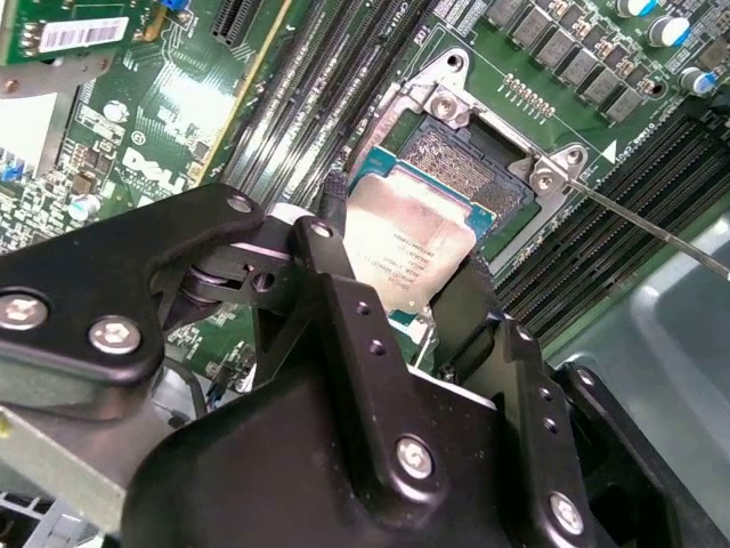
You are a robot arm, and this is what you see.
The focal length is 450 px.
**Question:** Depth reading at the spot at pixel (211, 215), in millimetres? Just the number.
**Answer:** 95

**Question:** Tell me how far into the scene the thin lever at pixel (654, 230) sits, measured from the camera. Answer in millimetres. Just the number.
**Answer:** 125

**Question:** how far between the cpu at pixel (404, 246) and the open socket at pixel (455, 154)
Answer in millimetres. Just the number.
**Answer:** 45

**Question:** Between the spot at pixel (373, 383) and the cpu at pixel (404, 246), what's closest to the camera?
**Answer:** spot at pixel (373, 383)

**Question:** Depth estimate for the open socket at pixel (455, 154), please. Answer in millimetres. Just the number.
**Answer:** 164

